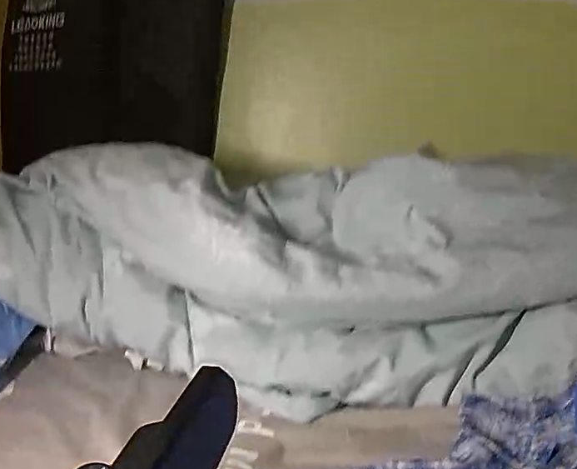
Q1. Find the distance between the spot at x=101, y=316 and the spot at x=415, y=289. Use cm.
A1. 41 centimetres

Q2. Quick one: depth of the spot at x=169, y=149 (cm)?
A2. 71 centimetres

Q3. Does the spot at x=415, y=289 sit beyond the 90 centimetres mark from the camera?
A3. no

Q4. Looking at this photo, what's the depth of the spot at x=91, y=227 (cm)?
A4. 68 centimetres

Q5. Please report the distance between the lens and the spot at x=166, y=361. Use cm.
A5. 63 centimetres

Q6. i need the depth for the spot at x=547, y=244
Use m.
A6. 0.52 metres

